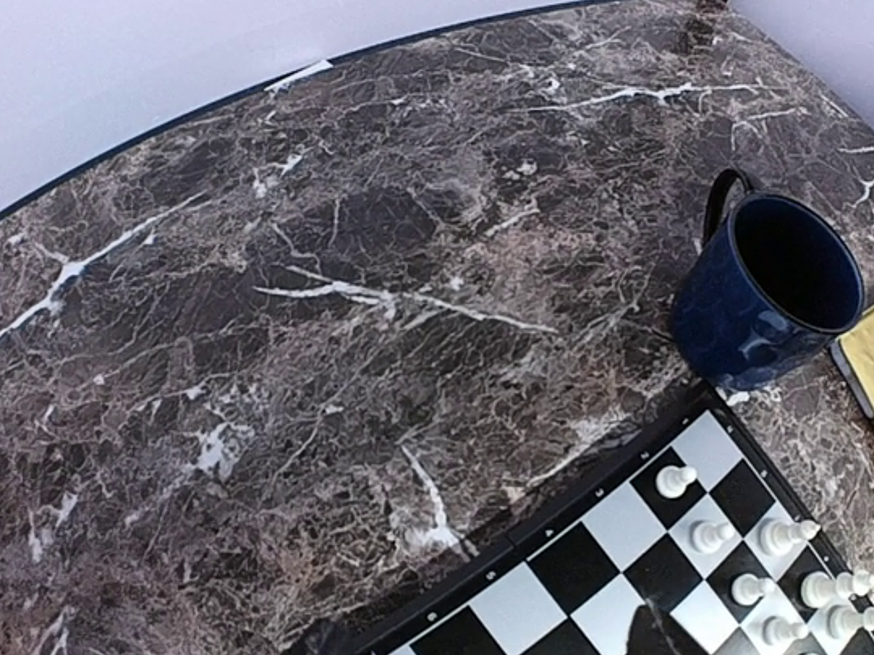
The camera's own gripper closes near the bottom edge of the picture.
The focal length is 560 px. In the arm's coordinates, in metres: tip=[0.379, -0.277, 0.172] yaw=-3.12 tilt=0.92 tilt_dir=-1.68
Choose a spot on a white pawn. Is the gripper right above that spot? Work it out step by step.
White pawn: pixel (675, 479)
Spot straight below the gripper: (437, 632)
Error right in the picture ≈ 0.113 m
Error up in the picture ≈ 0.067 m
Picture right, in the arm's axes = (cos(yaw), sin(yaw)) = (cos(-3.12), sin(-3.12)) = (-1.000, -0.022)
Picture up, in the arm's axes = (-sin(yaw), cos(yaw)) = (0.022, -1.000)
Move = error right × picture right + error up × picture up = 0.113 × (-1.000, -0.022) + 0.067 × (0.022, -1.000) = (-0.112, -0.069) m
Goal = tip + move = (0.379, -0.277) + (-0.112, -0.069) = (0.267, -0.346) m
Length of the move = √((-0.112)² + (-0.069)²) = 0.132 m
Lined up (within 0.02 m)? 0.132 ≥ 0.02, so no
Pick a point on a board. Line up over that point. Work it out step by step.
Board: pixel (513, 649)
Spot straight below the gripper: (437, 632)
Error right in the picture ≈ 0.033 m
Error up in the picture ≈ -0.009 m
Picture right, in the arm's axes = (cos(yaw), sin(yaw)) = (cos(-3.12), sin(-3.12)) = (-1.000, -0.022)
Picture up, in the arm's axes = (-sin(yaw), cos(yaw)) = (0.022, -1.000)
Move = error right × picture right + error up × picture up = 0.033 × (-1.000, -0.022) + (-0.009) × (0.022, -1.000) = (-0.033, 0.008) m
Goal = tip + move = (0.379, -0.277) + (-0.033, 0.008) = (0.346, -0.269) m
Length of the move = √((-0.033)² + 0.008²) = 0.034 m
Lined up to begin with (within 0.02 m)? 0.034 ≥ 0.02, so no
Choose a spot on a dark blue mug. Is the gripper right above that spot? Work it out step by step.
Dark blue mug: pixel (772, 236)
Spot straight below the gripper: (437, 632)
Error right in the picture ≈ 0.186 m
Error up in the picture ≈ 0.198 m
Picture right, in the arm's axes = (cos(yaw), sin(yaw)) = (cos(-3.12), sin(-3.12)) = (-1.000, -0.022)
Picture up, in the arm's axes = (-sin(yaw), cos(yaw)) = (0.022, -1.000)
Move = error right × picture right + error up × picture up = 0.186 × (-1.000, -0.022) + 0.198 × (0.022, -1.000) = (-0.182, -0.202) m
Goal = tip + move = (0.379, -0.277) + (-0.182, -0.202) = (0.197, -0.479) m
Length of the move = √((-0.182)² + (-0.202)²) = 0.272 m
Lined up (within 0.02 m)? 0.272 ≥ 0.02, so no
